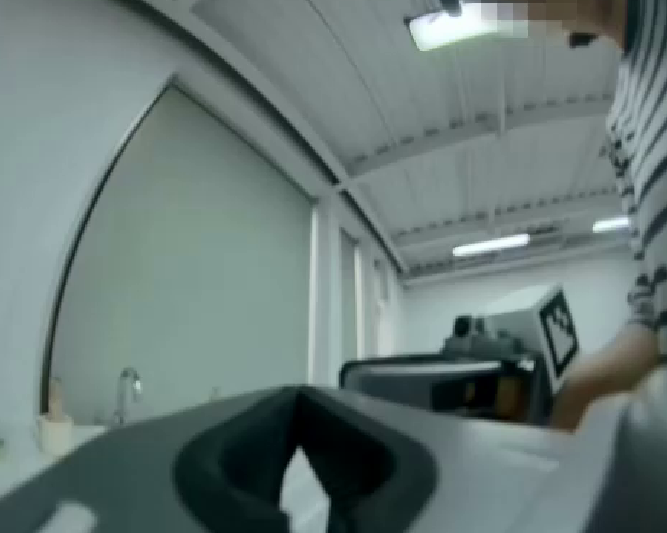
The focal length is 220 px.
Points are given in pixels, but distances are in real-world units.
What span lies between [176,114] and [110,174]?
581mm

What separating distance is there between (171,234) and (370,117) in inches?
67.83

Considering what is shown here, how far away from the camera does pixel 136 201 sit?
680mm

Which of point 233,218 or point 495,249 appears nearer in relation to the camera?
point 233,218

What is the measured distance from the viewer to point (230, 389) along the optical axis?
91.0 centimetres

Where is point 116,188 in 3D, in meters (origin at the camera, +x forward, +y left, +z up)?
(0.602, 0.862, 0.341)

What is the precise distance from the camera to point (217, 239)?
3.422ft

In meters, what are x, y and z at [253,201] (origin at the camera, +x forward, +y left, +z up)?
(1.352, 0.519, 0.439)

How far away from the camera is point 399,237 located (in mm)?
3366

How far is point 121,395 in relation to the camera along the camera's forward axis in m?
0.368

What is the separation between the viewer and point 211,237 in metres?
1.011

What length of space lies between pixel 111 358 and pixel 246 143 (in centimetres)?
153.4

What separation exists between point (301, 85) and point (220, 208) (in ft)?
3.694

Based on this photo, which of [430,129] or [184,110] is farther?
[430,129]

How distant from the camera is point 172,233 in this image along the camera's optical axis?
0.817 metres

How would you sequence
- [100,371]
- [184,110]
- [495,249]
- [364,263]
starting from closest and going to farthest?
[100,371]
[184,110]
[364,263]
[495,249]

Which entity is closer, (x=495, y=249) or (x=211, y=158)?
(x=211, y=158)

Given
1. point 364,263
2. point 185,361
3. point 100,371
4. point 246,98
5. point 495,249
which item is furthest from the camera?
point 495,249

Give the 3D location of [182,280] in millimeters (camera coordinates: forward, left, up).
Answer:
(822, 665, -59)

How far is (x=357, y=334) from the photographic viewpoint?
2420 mm

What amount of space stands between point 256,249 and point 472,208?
2.831 m

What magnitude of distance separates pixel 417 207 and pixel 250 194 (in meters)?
2.160

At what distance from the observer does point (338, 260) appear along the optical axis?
1.945m
